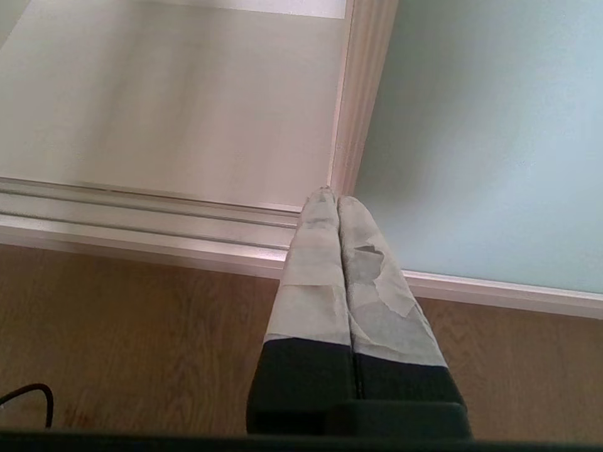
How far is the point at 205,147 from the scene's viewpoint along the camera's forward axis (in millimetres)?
739

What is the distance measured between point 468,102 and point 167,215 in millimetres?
534

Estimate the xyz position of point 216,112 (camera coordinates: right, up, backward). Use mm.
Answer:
(-164, 217, -772)

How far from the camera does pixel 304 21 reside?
871 millimetres

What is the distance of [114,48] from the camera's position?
2.743ft

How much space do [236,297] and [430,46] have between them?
0.541m

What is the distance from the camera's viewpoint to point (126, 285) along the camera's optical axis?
70.6 centimetres

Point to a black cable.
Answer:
(40, 387)

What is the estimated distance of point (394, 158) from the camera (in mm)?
373

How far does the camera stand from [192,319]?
685 mm

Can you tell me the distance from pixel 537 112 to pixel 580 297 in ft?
1.641

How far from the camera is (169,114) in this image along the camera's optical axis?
0.769 m

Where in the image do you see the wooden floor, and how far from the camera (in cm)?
[81, 339], 66.7 cm

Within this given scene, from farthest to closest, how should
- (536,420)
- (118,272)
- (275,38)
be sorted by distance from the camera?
(275,38)
(118,272)
(536,420)

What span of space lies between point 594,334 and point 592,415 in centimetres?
13.0

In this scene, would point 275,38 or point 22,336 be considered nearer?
point 22,336

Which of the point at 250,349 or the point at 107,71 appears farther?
the point at 107,71

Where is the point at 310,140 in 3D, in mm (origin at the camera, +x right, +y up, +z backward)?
(15, 156, -746)

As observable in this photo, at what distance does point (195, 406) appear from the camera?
2.062ft
